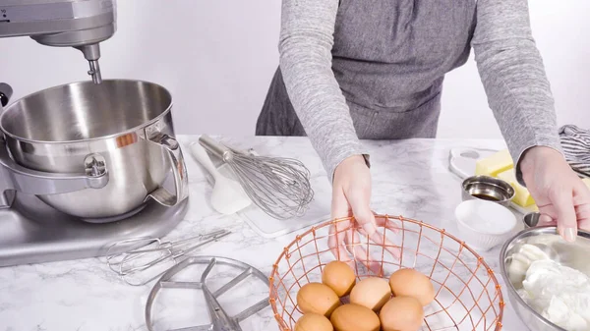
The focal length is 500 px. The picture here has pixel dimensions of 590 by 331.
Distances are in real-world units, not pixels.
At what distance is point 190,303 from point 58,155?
26 centimetres

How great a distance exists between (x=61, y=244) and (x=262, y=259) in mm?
288

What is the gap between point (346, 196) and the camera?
652mm

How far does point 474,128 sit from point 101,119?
178 cm

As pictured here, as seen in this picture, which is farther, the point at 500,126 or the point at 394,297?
the point at 500,126

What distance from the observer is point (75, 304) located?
2.10ft

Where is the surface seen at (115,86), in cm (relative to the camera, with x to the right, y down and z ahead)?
(-30, -13, 82)

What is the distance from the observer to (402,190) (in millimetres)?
871

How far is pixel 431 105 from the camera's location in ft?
3.73

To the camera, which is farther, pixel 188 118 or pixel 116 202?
pixel 188 118

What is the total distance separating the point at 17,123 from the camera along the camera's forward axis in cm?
75

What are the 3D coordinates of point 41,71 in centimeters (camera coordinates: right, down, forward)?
(-99, -37, 194)

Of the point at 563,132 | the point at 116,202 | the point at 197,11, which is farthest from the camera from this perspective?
the point at 197,11

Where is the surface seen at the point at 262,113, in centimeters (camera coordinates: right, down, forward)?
(-9, -14, 130)

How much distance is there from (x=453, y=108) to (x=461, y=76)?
15 cm

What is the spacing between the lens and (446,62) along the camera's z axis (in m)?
1.02

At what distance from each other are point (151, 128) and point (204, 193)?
0.21m

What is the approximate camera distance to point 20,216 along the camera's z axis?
743 millimetres

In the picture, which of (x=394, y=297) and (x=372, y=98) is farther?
(x=372, y=98)

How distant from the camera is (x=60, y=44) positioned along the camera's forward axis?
65 centimetres

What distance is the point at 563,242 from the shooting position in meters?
0.65

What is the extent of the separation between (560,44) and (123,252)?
6.46ft

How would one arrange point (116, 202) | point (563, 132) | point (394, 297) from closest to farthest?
1. point (394, 297)
2. point (116, 202)
3. point (563, 132)
